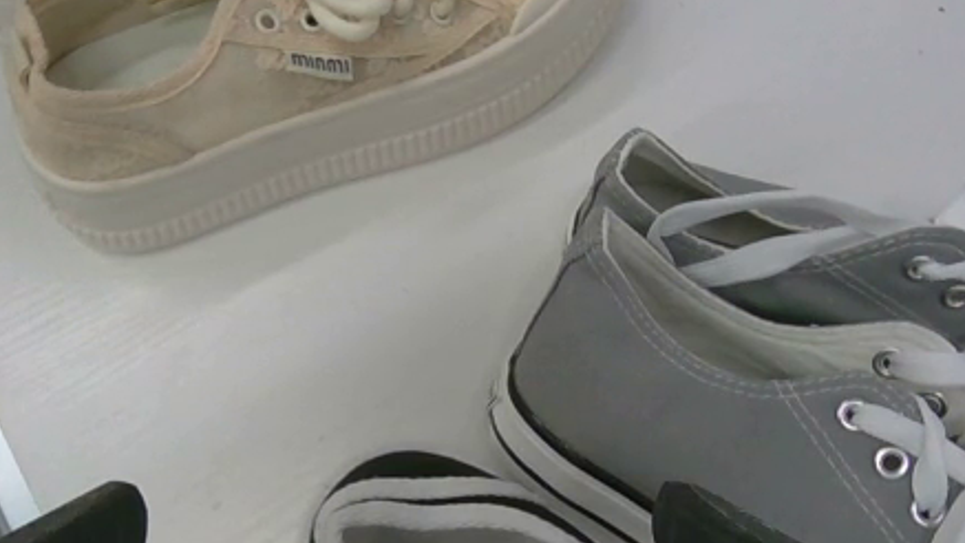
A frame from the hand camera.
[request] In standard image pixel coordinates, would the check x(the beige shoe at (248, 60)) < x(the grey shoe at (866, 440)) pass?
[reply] Yes.
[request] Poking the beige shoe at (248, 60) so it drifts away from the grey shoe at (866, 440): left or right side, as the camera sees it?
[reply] Right.
